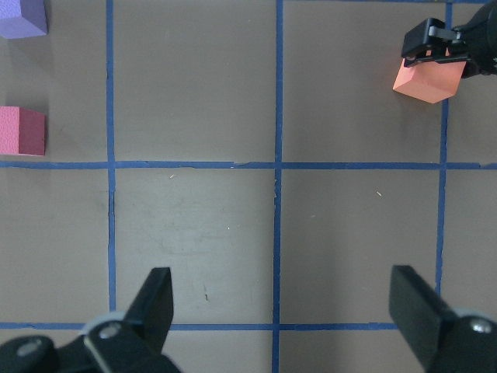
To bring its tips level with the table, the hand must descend 37 centimetres.
